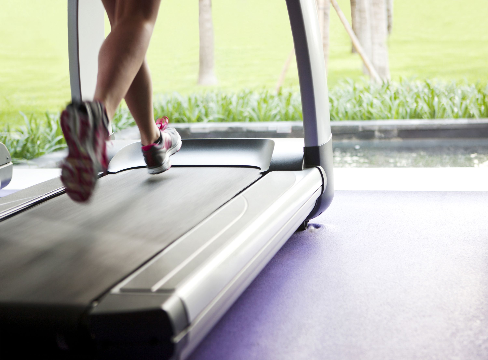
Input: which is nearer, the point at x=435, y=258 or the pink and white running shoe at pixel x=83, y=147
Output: The pink and white running shoe at pixel x=83, y=147
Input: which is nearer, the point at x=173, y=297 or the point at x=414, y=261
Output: The point at x=173, y=297
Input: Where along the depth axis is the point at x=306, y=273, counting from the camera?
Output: 7.0 feet
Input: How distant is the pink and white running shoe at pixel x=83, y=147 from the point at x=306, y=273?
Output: 2.7 feet
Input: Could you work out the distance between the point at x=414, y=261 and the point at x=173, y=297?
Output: 3.4 feet
